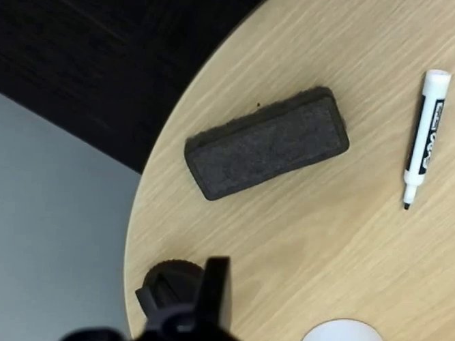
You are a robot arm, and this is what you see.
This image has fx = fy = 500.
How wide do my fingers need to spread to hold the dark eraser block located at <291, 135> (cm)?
Just about 5.2 centimeters.
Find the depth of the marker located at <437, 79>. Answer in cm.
I'd say 37.4 centimeters.
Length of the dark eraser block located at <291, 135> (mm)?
That's around 123 millimeters.
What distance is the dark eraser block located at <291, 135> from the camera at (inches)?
It's about 15.0 inches away.
